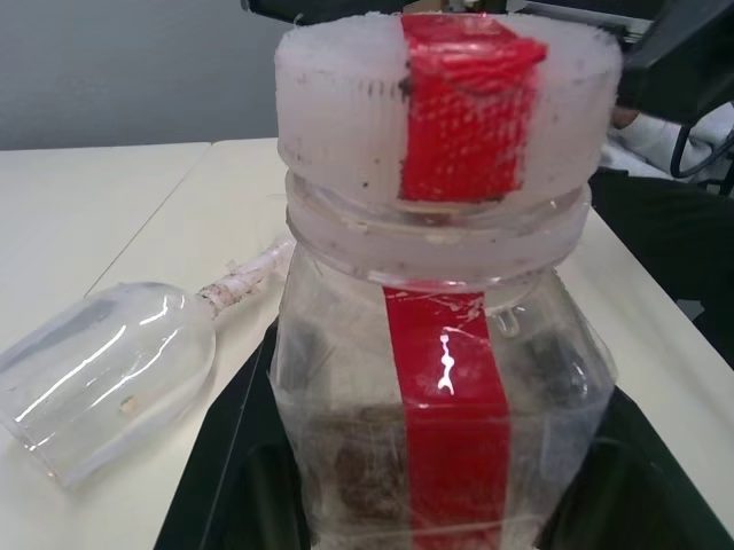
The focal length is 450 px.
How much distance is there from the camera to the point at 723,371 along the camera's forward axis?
254 mm

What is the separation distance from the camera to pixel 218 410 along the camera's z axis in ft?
0.210

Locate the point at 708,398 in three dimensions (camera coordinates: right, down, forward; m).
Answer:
(0.188, 0.067, 0.245)

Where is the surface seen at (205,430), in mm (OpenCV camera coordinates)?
(-22, 21, 62)

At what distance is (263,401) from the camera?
0.211 feet

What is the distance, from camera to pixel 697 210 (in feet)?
2.821

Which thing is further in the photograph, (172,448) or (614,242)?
(614,242)

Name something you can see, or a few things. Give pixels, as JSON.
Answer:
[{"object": "glass", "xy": [109, 371]}]

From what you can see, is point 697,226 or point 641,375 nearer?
point 641,375

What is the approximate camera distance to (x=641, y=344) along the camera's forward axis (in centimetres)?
28.3

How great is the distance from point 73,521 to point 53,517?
0.010m

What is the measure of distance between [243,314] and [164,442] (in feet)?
0.306

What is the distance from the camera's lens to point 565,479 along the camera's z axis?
61 mm

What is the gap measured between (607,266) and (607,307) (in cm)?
4.8

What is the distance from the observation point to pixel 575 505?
0.063m

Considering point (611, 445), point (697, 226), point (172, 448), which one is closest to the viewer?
point (611, 445)

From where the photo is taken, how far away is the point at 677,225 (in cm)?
85.3

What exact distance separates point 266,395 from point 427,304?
0.087ft
